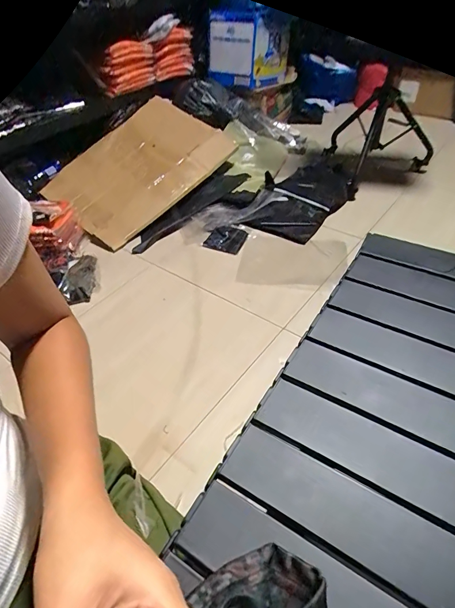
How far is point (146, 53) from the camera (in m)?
1.470
